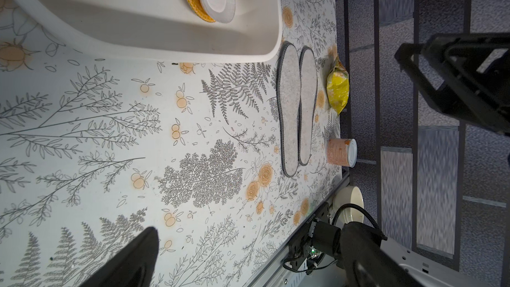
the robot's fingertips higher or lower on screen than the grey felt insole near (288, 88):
lower
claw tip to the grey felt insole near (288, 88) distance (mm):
331
